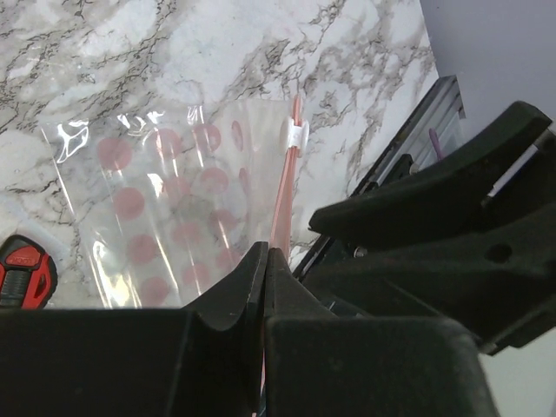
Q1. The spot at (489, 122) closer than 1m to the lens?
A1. yes

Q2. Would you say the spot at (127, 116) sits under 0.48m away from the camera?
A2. yes

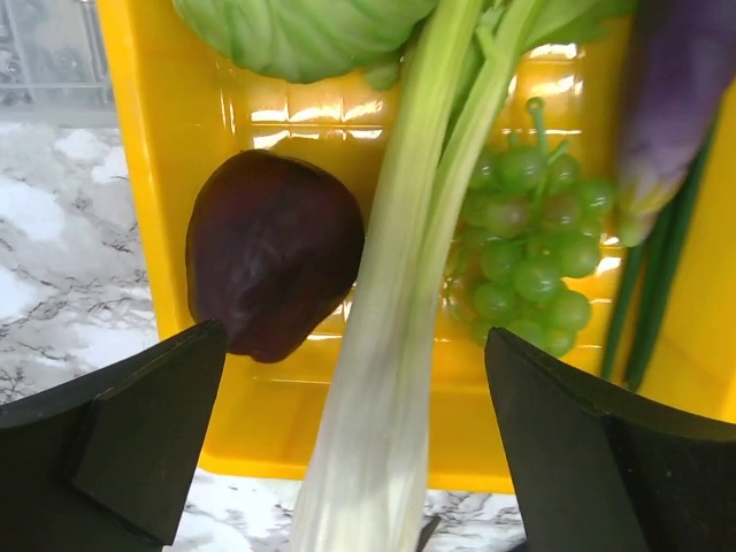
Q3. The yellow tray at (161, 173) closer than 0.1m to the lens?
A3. no

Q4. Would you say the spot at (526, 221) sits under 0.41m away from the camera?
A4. yes

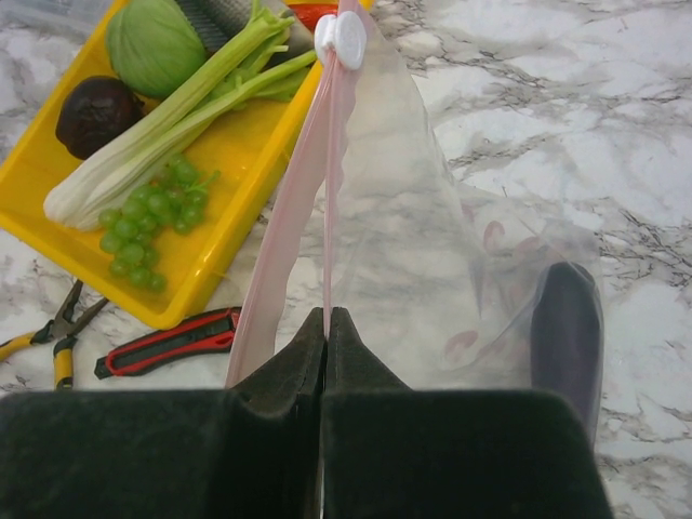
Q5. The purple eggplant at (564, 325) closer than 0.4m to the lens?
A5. yes

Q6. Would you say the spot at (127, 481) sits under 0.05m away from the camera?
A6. yes

